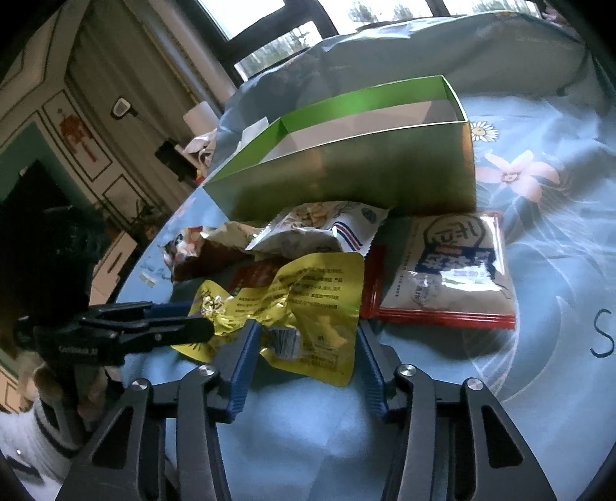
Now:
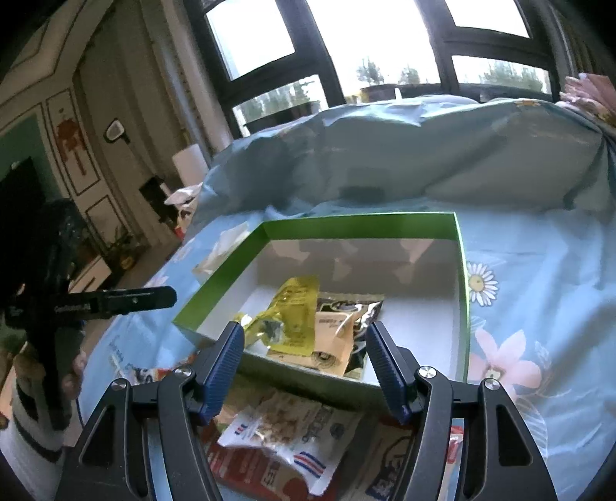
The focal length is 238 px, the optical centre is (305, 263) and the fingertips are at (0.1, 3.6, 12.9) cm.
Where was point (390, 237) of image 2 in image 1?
[392, 105]
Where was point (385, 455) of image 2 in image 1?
[426, 234]
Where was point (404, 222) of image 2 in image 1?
[402, 90]
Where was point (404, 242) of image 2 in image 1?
[407, 110]
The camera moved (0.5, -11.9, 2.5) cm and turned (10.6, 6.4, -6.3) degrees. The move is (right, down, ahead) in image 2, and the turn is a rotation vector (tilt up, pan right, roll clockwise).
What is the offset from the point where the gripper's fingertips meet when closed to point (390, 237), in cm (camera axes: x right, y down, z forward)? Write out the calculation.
Match in image 1: (392, 105)
Lens distortion: too large to triangulate
Depth by eye ≈ 27.7 cm
Right of the camera ≈ 10.4 cm
Down from the camera ≈ -3.2 cm
From the fingertips = (right, down, depth) − fingertips = (10.4, -3.2, 27.7) − (0.1, 3.6, 12.9) = (10.3, -6.8, 14.8) cm
If I closed now, would that point be between the fingertips? no
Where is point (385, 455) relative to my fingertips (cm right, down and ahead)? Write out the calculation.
Match in image 1: (426, 234)
Lens distortion: too large to triangulate
Depth by eye ≈ 12.0 cm
Right of the camera ≈ 5.6 cm
Down from the camera ≈ 13.5 cm
From the fingertips = (right, down, depth) − fingertips = (5.6, 13.5, 12.0) − (0.1, 3.6, 12.9) = (5.5, 9.9, -0.9) cm
If I closed now, would that point be between the fingertips? no
